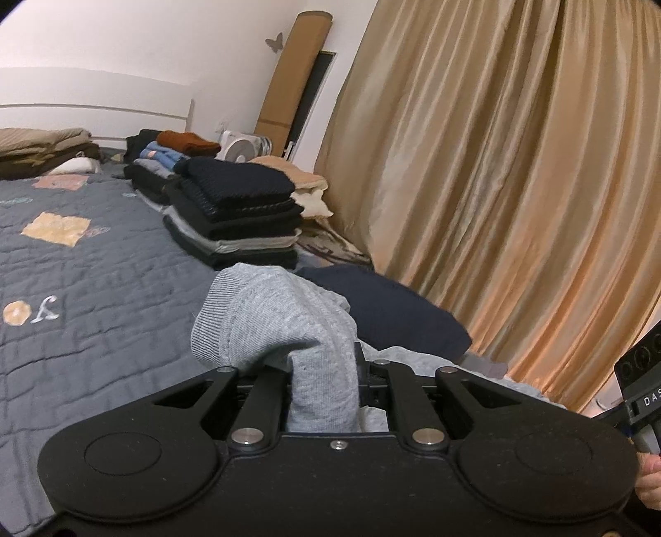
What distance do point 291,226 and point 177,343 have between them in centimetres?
45.5

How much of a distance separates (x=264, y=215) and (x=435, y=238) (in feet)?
2.93

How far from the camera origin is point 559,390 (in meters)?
1.04

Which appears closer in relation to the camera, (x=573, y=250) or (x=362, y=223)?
(x=573, y=250)

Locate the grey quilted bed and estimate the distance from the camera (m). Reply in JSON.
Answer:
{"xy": [90, 265], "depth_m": 0.491}

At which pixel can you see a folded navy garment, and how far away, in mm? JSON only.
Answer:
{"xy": [397, 317], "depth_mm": 512}

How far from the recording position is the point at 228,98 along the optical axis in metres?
1.72

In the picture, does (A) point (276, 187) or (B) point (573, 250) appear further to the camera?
(B) point (573, 250)

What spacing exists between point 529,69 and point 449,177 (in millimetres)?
653

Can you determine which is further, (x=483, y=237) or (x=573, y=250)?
(x=483, y=237)

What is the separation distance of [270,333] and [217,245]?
618 mm

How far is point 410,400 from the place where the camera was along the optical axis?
0.249ft

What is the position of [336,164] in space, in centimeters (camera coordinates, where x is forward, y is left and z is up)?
(168.5, 0.8, 60.7)

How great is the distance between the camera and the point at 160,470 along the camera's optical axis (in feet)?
0.14

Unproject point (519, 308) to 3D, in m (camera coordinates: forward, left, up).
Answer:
(1.111, -0.751, -0.155)

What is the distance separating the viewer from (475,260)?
121.1cm

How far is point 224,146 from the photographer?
65.67 inches

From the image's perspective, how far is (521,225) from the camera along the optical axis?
3.524ft

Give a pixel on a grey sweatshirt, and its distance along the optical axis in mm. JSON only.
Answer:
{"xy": [284, 317], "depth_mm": 92}

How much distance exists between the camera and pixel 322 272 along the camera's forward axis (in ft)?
1.89
